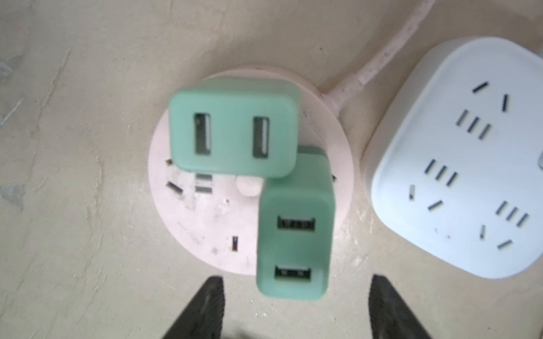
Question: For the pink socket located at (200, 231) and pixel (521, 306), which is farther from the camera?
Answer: Pixel (521, 306)

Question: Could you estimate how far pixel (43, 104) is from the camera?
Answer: ~0.175 m

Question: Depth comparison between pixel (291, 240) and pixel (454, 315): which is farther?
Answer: Pixel (454, 315)

